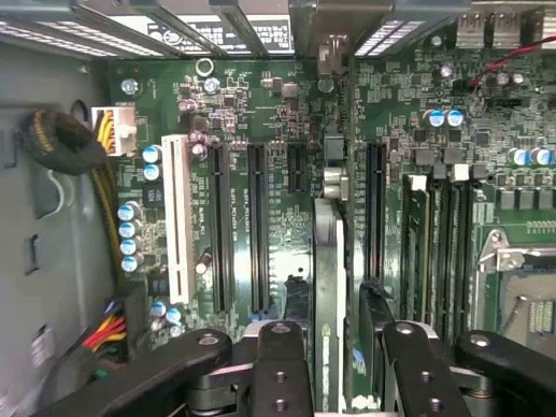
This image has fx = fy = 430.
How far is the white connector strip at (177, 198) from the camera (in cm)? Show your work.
Actual size ≈ 8.6 cm
Edges: (174, 134), (182, 303)
Size in pixels = √((182 - 174)² + (303 - 134)²) = 169 px
Distance from the camera = focal length · actual size / size in pixels = 430 · 8.6 / 169 = 21.9 cm
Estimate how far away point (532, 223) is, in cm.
23.0
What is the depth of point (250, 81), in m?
0.217
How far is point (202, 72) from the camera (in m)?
0.215
